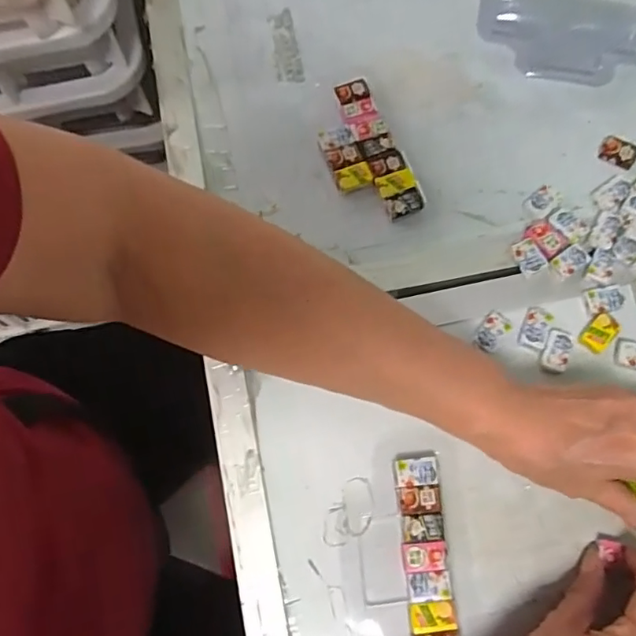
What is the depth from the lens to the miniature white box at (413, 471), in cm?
33.3
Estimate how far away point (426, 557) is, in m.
0.318
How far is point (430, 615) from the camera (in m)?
0.310
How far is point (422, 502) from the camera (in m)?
0.326
